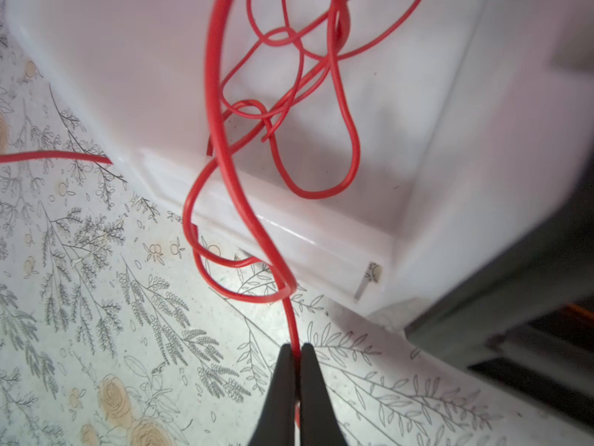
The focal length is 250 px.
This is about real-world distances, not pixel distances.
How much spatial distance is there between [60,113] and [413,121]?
0.234 meters

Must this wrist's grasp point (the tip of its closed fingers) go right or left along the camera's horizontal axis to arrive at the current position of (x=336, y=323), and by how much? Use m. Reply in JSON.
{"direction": "right", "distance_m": 0.019}

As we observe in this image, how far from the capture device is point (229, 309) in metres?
0.137

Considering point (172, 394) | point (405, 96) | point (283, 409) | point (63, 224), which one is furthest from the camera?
point (63, 224)

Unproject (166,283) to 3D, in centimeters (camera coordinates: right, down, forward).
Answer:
(-7.8, 3.4, 15.1)

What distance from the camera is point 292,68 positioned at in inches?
4.72

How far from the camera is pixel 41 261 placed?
19.0 cm

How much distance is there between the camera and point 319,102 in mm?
116

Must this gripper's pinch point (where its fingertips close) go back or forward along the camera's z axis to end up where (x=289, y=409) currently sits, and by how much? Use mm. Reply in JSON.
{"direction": "back", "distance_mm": 30}

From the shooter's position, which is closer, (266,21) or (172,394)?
(266,21)

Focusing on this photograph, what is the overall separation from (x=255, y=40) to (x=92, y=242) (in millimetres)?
161

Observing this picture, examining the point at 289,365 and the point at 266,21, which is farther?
the point at 266,21

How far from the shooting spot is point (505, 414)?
0.097 meters

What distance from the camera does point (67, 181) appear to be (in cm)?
17.8

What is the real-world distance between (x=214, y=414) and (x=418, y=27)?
8.06 inches

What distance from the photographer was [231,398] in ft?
0.452

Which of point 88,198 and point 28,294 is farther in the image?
point 28,294

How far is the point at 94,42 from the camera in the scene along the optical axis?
0.075 metres

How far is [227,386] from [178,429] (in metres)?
0.047

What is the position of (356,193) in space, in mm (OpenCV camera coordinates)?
(27, -12, 112)

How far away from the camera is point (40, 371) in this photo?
0.194 m

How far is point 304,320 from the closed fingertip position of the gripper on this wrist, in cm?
2.8

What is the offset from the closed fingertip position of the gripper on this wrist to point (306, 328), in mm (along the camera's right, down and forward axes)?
(6, 0, 27)

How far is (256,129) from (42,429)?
0.880ft

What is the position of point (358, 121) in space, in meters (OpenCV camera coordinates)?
(0.027, -0.043, 0.111)

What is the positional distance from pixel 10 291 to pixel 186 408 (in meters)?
0.184

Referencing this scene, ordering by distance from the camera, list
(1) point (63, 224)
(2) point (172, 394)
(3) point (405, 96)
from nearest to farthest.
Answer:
(3) point (405, 96) < (2) point (172, 394) < (1) point (63, 224)
